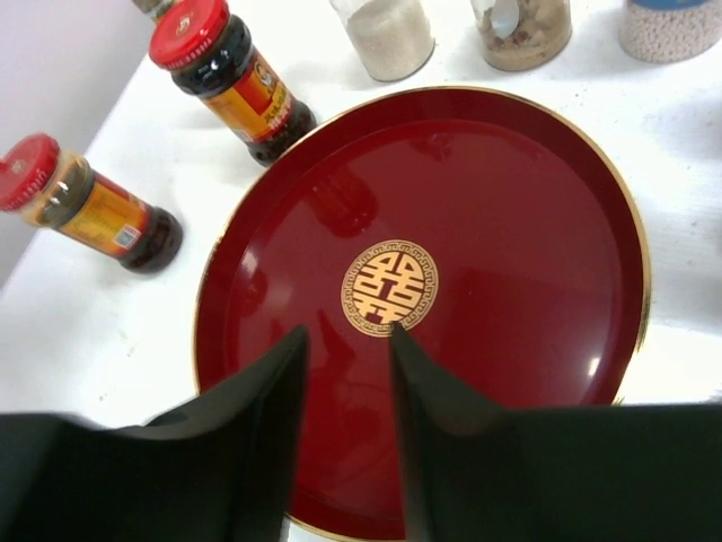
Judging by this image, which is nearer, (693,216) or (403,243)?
(693,216)

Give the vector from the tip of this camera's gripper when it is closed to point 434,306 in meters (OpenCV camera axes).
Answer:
(0.051, 0.001, 0.134)

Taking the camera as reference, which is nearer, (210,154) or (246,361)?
(246,361)

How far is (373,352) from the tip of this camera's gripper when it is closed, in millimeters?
144

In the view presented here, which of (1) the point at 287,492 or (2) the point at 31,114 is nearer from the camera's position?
(1) the point at 287,492

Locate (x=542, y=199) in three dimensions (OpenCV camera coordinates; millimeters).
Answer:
(113, -48, 280)

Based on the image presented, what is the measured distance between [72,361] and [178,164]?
0.23 metres

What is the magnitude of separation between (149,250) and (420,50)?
11.47 inches

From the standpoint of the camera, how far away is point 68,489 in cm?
3.8

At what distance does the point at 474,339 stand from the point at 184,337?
24.4 cm

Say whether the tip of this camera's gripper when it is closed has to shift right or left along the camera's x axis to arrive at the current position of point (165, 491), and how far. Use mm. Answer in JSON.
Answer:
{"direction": "left", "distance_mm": 20}

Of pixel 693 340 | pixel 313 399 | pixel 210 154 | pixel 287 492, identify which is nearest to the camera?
pixel 287 492

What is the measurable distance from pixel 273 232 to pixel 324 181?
0.06 m

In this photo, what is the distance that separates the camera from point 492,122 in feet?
1.03

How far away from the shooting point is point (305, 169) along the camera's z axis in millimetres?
375

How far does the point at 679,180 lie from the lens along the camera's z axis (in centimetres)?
25.2

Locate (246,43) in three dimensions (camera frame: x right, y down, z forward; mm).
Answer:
(-82, -164, 311)

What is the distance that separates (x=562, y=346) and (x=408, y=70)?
0.849 feet

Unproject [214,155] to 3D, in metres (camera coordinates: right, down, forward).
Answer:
(-0.153, -0.124, 0.457)

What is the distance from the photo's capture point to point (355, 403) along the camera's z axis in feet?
0.92

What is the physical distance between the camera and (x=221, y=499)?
6.6 cm

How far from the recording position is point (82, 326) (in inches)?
17.40

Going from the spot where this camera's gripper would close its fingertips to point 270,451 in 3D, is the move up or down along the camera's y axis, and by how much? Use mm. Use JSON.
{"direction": "down", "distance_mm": 19}

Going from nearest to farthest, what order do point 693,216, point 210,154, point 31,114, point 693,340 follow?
1. point 693,340
2. point 693,216
3. point 210,154
4. point 31,114

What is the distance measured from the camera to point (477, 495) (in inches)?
2.07

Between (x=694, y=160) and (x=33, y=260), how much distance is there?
66.3cm

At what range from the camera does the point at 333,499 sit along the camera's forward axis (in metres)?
0.26
